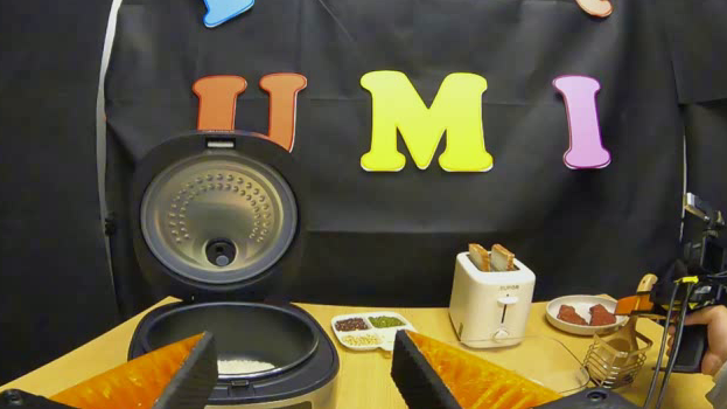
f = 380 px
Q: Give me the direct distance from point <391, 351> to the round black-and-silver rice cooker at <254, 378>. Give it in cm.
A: 34.0
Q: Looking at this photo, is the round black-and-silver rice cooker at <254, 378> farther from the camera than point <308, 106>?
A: no
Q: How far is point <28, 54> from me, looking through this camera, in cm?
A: 53.8
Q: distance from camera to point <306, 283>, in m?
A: 0.891
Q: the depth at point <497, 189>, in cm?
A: 88.1
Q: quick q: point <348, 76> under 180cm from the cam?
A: yes
